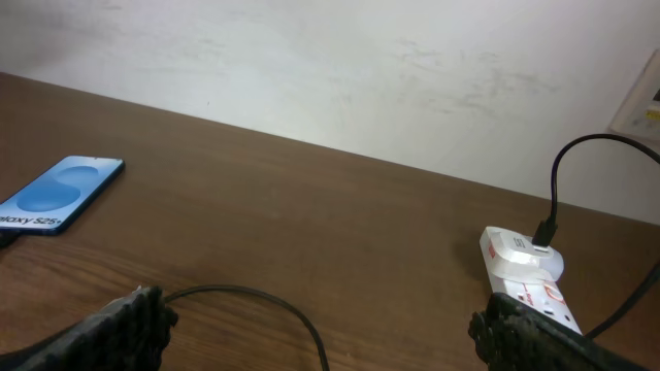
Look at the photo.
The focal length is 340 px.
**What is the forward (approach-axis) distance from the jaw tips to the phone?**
9.5 inches

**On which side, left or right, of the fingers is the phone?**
left

